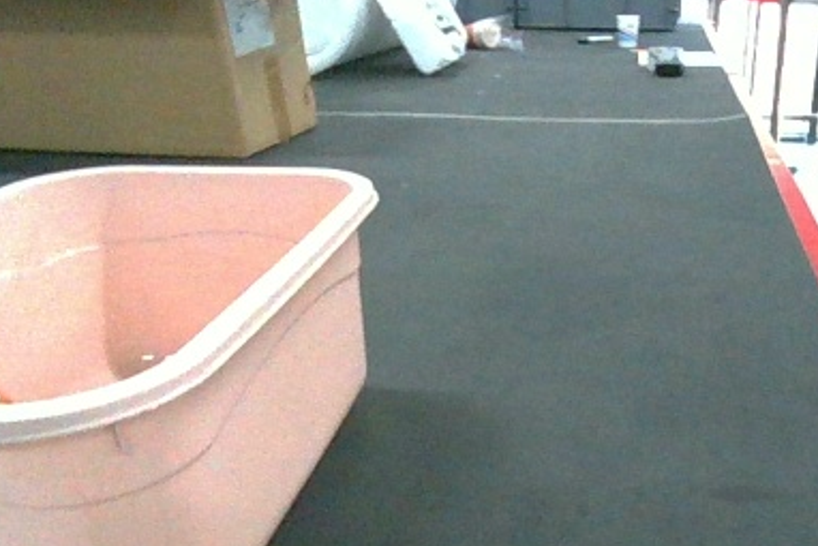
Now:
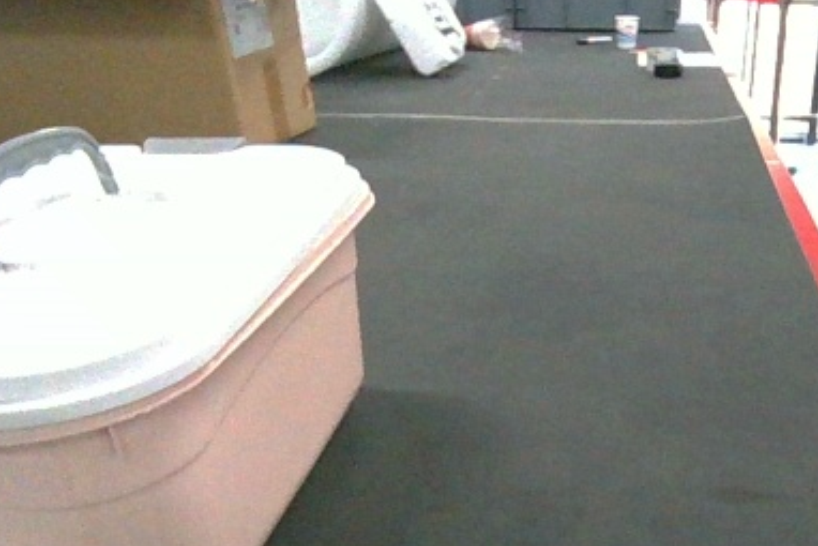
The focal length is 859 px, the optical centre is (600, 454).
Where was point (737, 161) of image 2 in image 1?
[739, 160]
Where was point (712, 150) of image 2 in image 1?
[713, 149]
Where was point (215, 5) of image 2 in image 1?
[216, 3]
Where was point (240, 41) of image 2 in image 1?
[242, 40]
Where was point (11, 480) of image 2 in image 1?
[15, 478]
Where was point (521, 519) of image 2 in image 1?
[524, 517]
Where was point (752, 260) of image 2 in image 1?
[754, 259]
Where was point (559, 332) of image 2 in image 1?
[562, 331]
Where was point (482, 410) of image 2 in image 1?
[485, 408]
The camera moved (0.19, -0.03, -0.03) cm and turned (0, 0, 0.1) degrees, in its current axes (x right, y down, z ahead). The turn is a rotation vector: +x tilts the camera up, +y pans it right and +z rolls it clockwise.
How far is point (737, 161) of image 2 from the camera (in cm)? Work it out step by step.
In image 1: (739, 160)
Lens distortion: small
With the camera's turn undone = (739, 160) rotated by (0, 0, -0.1) degrees = (738, 160)
Disparity in x = 738 - 737 = 1 px, too small to triangulate
Depth by eye: about 124.2 cm
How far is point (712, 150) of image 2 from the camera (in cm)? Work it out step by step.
In image 1: (713, 149)
Lens distortion: small
With the camera's turn undone = (713, 149) rotated by (0, 0, -0.1) degrees = (712, 149)
Disparity in y = 149 - 150 = -1 px, too small to triangulate
Depth by eye: about 129.8 cm
